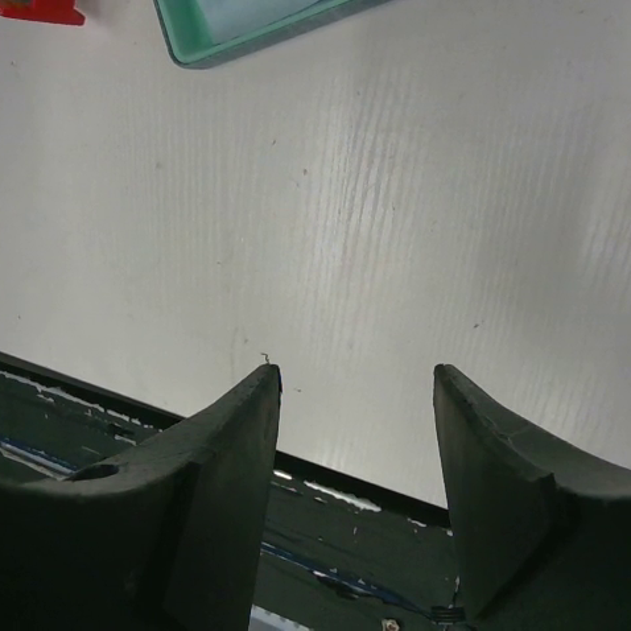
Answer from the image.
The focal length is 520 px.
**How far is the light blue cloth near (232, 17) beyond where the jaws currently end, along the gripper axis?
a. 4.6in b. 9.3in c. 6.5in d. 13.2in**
c

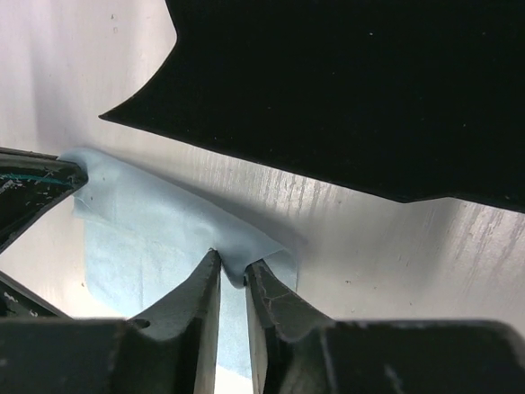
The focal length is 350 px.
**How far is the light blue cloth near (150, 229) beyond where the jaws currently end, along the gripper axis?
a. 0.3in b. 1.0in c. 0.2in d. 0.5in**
b

